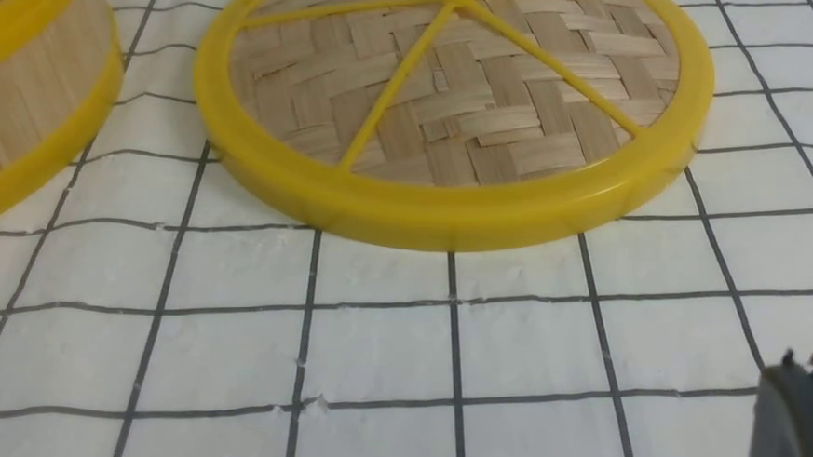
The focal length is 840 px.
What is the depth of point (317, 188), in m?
0.303
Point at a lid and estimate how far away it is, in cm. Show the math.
Location: (538, 76)
Edges: (230, 56), (679, 76)
Size in pixels = √((679 − 230)² + (76 − 56)²) = 449 px
Real size ≈ 18.9 cm
Depth = focal length × real size ÷ size in pixels = 840 × 18.9 ÷ 449 = 35.4 cm
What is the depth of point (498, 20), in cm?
35.0
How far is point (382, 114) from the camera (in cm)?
32.2
